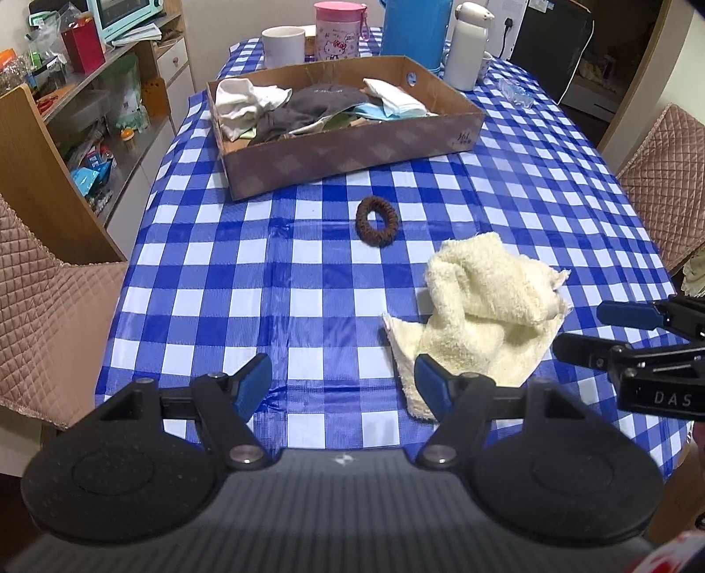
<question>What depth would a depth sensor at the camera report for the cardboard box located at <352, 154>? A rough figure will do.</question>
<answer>about 35 cm</answer>
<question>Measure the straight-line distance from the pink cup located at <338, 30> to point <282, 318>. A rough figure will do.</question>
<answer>about 52 cm</answer>
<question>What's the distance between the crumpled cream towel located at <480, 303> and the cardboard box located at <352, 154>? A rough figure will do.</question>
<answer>about 21 cm</answer>
